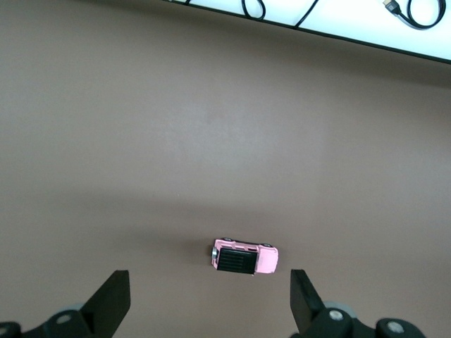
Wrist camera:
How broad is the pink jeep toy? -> 0.056 meters
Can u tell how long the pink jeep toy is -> 0.129 meters
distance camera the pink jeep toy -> 0.496 meters
